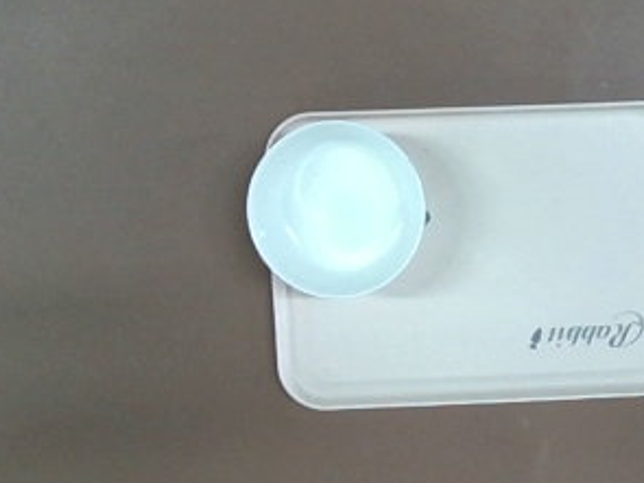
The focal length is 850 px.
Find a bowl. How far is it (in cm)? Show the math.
Position in the image: (335, 197)
Opposite edges: (247, 208), (424, 208)
Apparent size = 424 - 247 = 177 px
Real size ~ 11.9 cm
Distance = focal length * real size / apparent size = 850 * 11.9 / 177 = 57.1 cm
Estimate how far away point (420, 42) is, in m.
0.608
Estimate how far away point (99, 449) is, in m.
0.639
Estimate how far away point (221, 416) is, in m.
0.639
